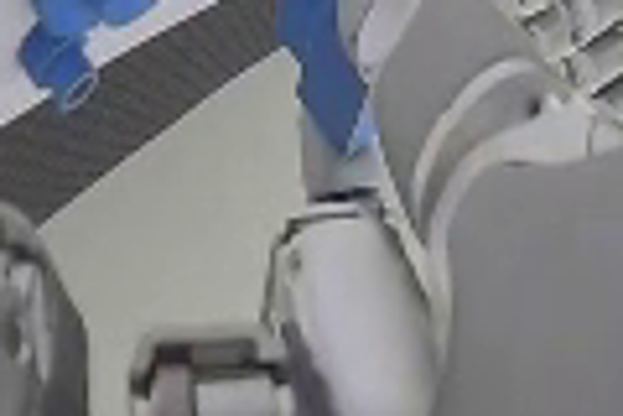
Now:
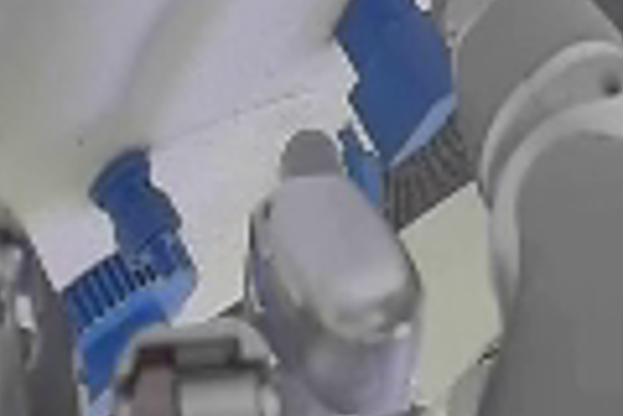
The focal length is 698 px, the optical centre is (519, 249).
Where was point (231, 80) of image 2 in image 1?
out of view
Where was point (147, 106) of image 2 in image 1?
out of view
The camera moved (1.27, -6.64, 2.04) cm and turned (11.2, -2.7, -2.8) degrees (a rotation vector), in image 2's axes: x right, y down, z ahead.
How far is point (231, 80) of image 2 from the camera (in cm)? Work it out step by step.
In image 1: out of view, so can't triangulate
Depth by eye ≈ 13.6 cm
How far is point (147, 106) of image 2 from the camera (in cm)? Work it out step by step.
In image 1: out of view, so can't triangulate
Depth by eye ≈ 12.1 cm
